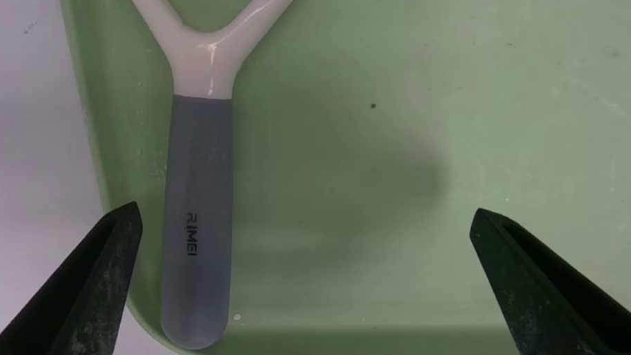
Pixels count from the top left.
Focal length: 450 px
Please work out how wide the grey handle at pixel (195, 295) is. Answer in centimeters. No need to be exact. around 2 cm
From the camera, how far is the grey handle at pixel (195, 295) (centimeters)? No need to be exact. around 14 cm
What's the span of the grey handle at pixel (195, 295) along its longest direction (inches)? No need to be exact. around 3 in
